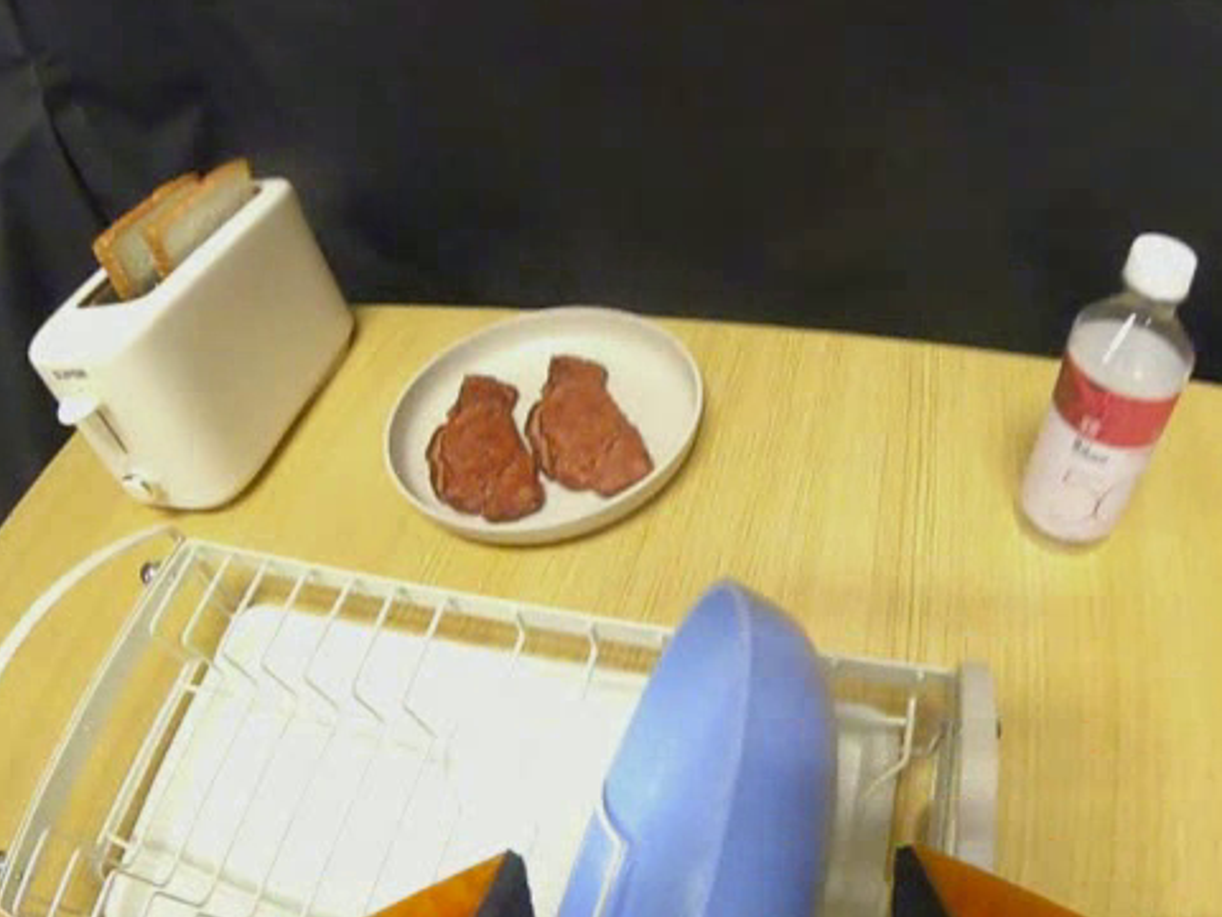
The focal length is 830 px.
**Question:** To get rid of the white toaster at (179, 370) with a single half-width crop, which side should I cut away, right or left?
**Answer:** left

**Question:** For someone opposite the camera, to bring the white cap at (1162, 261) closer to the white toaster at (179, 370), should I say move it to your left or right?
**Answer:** right

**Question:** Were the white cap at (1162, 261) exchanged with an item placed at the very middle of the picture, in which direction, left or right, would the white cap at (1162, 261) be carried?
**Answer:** left

